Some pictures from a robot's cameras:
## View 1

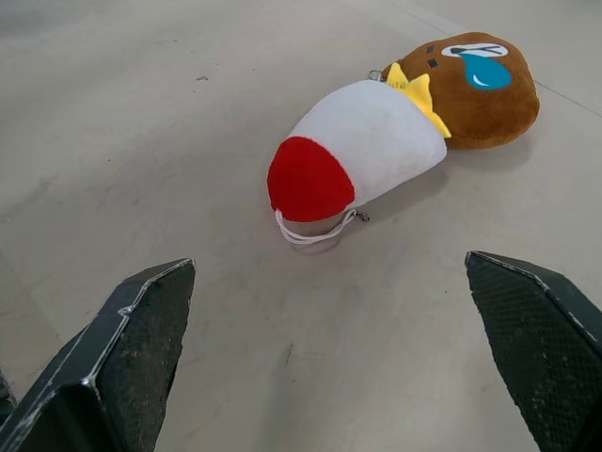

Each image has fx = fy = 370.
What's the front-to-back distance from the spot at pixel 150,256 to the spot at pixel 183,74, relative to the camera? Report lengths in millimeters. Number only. 79
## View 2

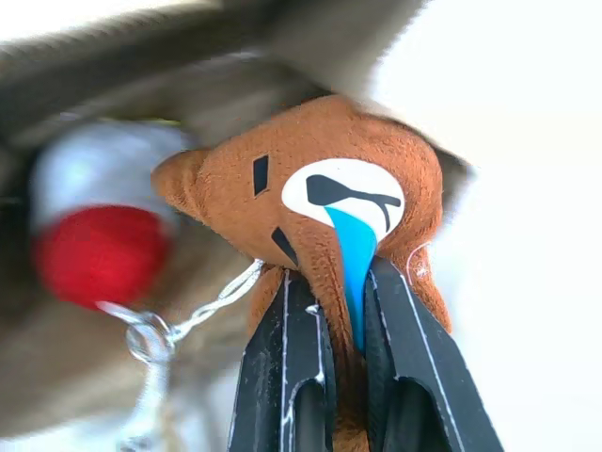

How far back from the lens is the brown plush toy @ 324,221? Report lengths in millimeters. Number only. 79
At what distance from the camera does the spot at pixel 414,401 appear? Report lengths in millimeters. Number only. 59
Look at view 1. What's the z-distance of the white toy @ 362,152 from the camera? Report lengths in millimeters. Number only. 180
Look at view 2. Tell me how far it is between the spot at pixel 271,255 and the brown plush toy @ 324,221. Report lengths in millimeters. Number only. 16
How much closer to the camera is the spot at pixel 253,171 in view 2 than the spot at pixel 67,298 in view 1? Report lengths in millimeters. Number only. 75
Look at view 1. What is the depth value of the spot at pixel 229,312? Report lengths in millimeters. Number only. 166
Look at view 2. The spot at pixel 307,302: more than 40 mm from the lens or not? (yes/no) Yes.
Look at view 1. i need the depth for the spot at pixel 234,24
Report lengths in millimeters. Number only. 300
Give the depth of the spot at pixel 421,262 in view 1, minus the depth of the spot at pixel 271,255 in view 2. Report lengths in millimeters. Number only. 95
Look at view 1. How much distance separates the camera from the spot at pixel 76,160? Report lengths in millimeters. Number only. 215
